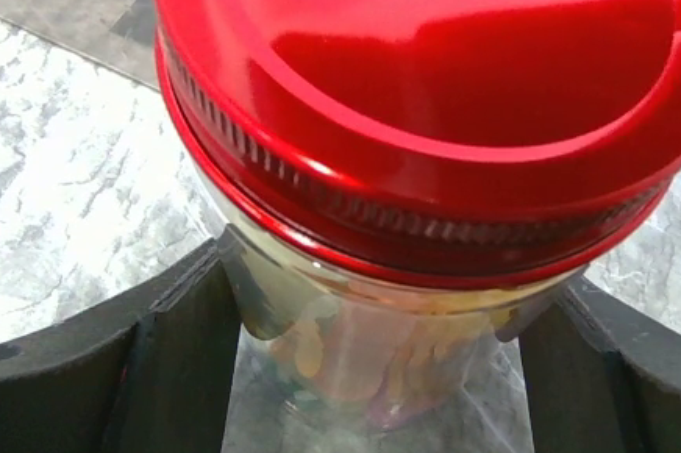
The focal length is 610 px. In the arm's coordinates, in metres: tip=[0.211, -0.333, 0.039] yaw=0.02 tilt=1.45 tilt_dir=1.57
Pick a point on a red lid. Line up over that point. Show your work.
Red lid: pixel (447, 47)
Where the gripper would land: (387, 250)
Offset right in the picture ≈ -0.003 m
Offset up in the picture ≈ -0.022 m (measured parallel to the ground, though from here the point appears above the landing spot)
Picture right, in the arm's axes = (cos(yaw), sin(yaw)) = (cos(0.02), sin(0.02)) = (1.000, 0.020)
Picture up, in the arm's axes = (-sin(yaw), cos(yaw)) = (-0.020, 1.000)
Move = offset right * picture right + offset up * picture up = -0.003 * (1.000, 0.020) + (-0.022) * (-0.020, 1.000) = (-0.003, -0.022) m
Target = tip + move = (0.211, -0.333) + (-0.003, -0.022) = (0.208, -0.355) m
Distance to move = sqrt((-0.003)^2 + (-0.022)^2) = 0.022 m
Lined up before the move (within 0.02 m)? 0.022 >= 0.02, so no
